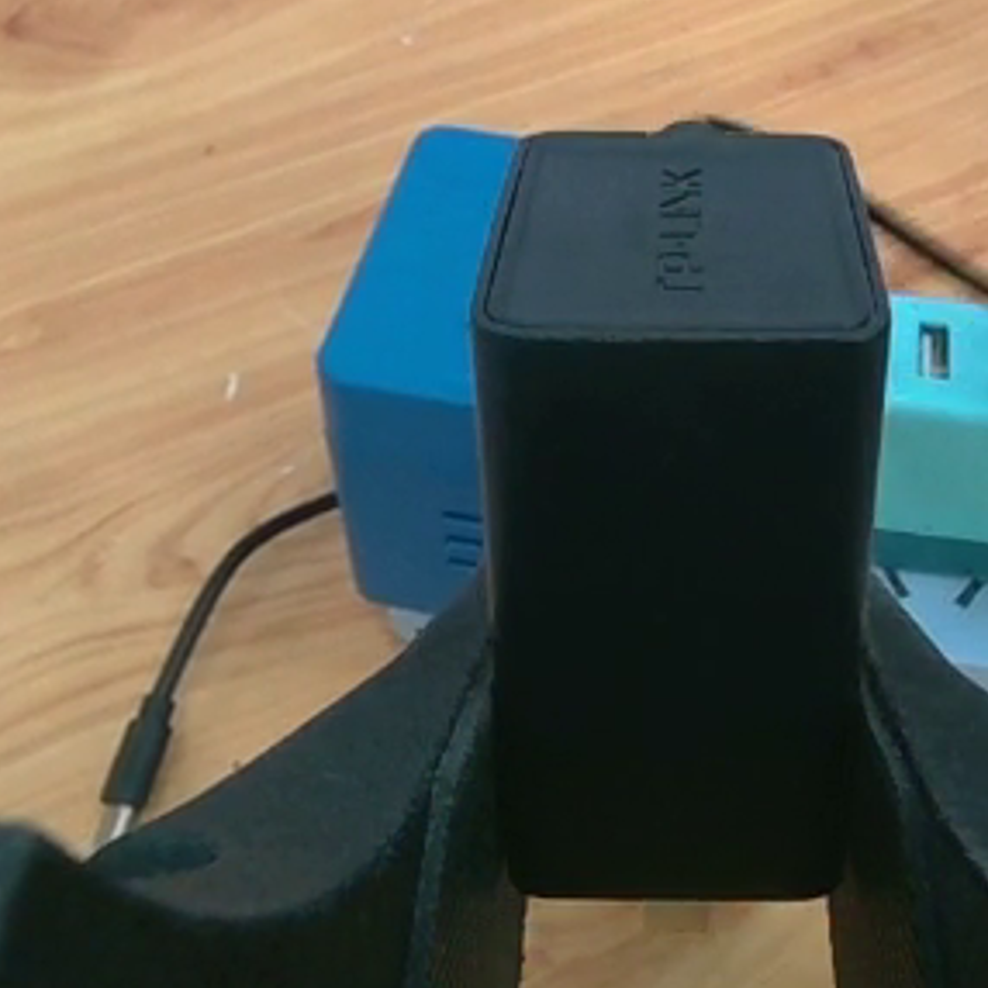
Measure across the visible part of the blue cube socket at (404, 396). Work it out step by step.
Real span ~ 8.0 cm
Edges: (388, 607), (425, 132)
Span in the image = sqrt((425 - 388)**2 + (607 - 132)**2) = 476 px
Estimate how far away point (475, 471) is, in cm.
22.2
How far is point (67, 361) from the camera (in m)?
0.319
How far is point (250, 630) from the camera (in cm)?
28.1
